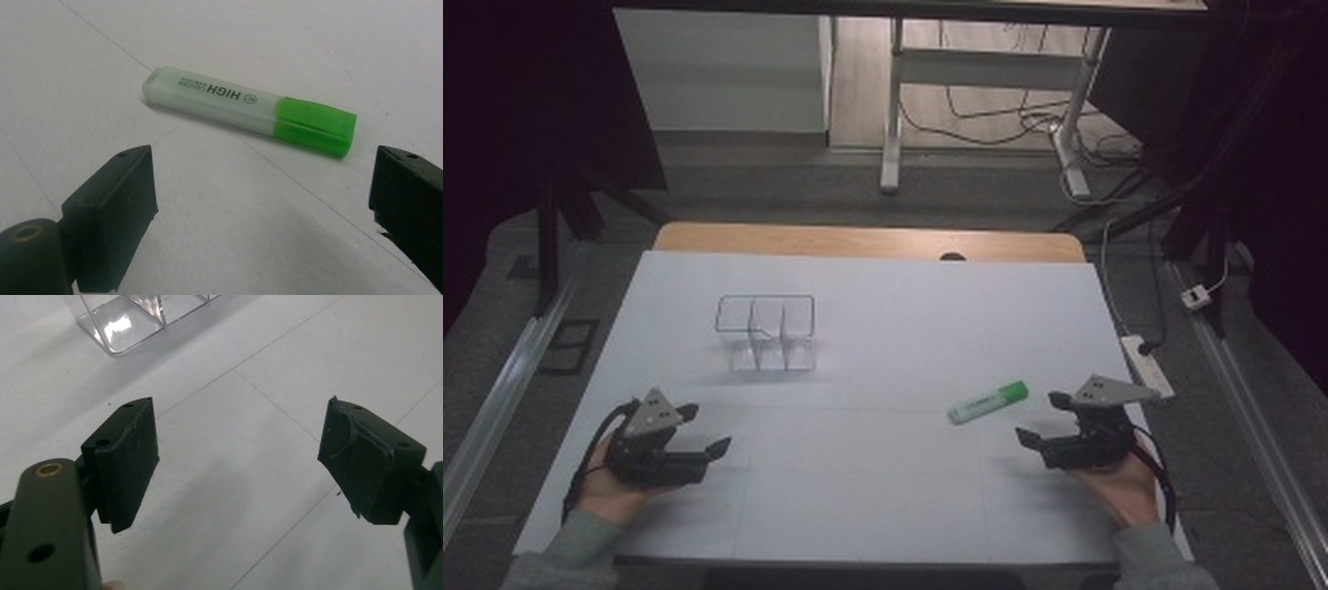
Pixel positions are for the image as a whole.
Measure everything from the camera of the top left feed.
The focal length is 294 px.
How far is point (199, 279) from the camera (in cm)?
12.0
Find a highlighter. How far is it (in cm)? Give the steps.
Position in the image: (248, 109)
Edges: (147, 78), (353, 138)
Size in the image = sqrt((353 - 147)**2 + (138 - 78)**2) = 215 px
True size ~ 11.8 cm
Distance from the camera = focal length * true size / size in the image = 294 * 11.8 / 215 = 16.1 cm
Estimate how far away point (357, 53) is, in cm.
19.9
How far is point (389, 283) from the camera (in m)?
0.116
